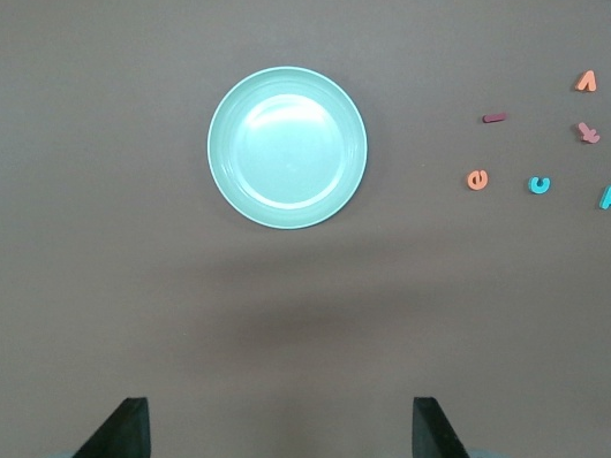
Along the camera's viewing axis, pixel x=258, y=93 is 558 mm out.
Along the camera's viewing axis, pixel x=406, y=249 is 602 mm out.
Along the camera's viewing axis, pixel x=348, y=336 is 626 mm out.
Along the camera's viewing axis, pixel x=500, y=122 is 570 mm out.
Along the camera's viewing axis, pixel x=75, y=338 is 632 mm out.
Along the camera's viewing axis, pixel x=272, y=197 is 585 mm out.
